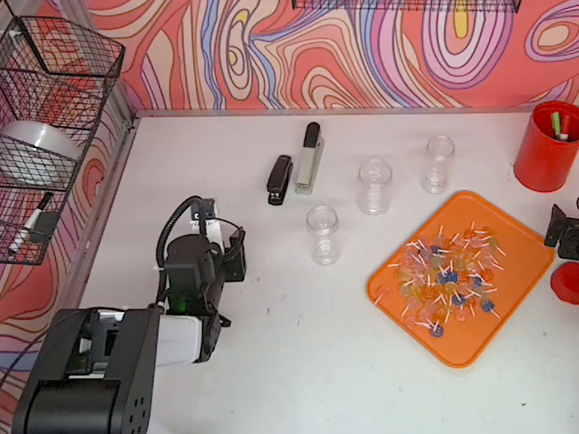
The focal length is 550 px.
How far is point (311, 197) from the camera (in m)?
1.085
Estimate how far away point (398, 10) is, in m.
1.085
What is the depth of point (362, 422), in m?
0.828
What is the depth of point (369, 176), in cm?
100.3
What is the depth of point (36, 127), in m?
0.758
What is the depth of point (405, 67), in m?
1.185
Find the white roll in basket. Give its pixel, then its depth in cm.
(22, 151), 71.1 cm
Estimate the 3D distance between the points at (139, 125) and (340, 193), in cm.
49.8
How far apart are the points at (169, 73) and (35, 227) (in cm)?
53.1
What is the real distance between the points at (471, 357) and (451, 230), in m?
0.234
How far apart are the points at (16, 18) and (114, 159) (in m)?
0.428
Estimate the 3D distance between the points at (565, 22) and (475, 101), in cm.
25.2
